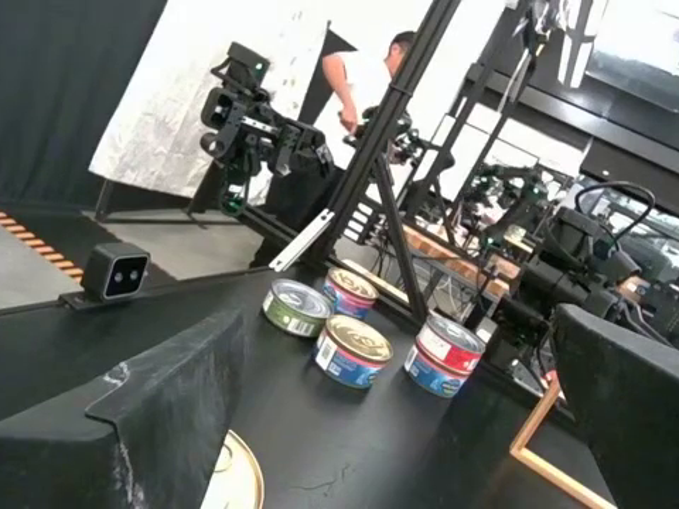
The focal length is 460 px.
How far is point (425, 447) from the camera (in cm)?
45.7
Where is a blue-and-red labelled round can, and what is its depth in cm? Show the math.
Position in the image: (354, 352)
Edges: (319, 336), (382, 368)
Size in the image = √((382 - 319)² + (368 - 336)²) = 71 px
True size ≈ 8.1 cm
Distance = focal length × true size / size in the image = 460 × 8.1 / 71 = 52.5 cm
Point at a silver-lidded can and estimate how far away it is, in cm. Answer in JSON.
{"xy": [297, 304], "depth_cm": 55.5}
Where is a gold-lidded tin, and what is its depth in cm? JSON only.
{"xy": [236, 480], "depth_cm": 21.8}
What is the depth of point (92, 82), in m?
2.359
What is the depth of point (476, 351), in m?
0.581
